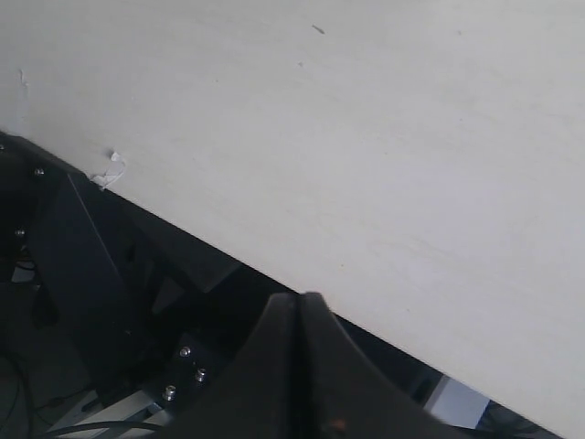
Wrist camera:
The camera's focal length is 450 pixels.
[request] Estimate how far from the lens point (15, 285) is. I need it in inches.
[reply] 23.7 in.
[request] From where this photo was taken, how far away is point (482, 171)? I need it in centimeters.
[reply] 33.8 cm.
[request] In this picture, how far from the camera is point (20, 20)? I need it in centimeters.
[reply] 55.0 cm.
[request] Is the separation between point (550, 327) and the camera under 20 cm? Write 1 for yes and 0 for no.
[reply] 0
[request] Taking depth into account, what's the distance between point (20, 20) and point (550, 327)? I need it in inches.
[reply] 25.1 in.
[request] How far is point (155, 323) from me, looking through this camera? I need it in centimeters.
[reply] 54.3 cm.
